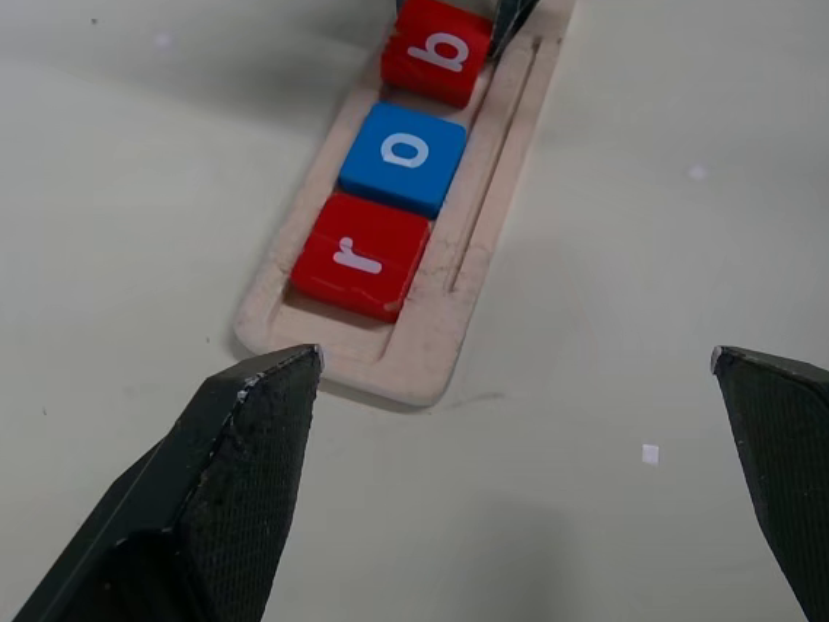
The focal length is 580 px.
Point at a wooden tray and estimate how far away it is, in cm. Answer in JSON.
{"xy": [402, 361], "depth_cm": 15.1}
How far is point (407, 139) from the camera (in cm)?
17.4
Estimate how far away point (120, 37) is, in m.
0.19
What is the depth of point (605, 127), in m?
0.19
